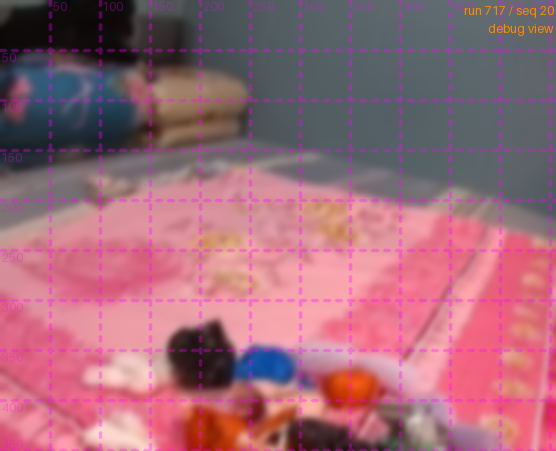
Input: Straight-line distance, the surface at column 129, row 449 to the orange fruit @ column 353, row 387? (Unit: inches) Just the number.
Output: 9.7
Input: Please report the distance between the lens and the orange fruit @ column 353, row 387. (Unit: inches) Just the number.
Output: 18.8
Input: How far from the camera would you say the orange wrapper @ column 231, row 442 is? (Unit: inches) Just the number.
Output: 14.0
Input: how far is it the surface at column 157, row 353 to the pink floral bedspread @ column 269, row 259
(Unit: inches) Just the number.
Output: 13.8
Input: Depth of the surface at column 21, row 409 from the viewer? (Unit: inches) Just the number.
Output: 16.2
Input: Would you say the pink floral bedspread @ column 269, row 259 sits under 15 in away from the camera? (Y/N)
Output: N.
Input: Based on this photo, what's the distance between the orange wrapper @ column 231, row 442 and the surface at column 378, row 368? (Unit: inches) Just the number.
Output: 8.8
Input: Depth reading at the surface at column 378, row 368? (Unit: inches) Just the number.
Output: 20.2
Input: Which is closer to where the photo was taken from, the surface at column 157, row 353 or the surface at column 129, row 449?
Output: surface at column 129, row 449
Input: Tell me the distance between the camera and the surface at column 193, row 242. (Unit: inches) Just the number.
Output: 36.0
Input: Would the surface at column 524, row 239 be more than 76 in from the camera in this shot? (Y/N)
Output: N.
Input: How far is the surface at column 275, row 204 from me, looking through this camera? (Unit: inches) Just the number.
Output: 47.5
